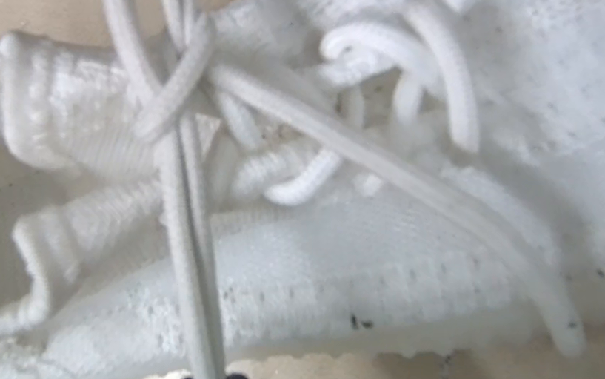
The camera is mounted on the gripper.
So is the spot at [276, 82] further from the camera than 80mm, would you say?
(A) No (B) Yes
(B) Yes
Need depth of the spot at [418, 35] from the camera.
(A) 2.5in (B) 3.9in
(B) 3.9in
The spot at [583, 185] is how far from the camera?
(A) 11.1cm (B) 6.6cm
(A) 11.1cm
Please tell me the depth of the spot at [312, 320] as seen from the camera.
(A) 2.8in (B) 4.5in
(B) 4.5in
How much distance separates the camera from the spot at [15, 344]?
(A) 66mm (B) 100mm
(B) 100mm
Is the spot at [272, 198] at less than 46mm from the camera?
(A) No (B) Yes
(A) No
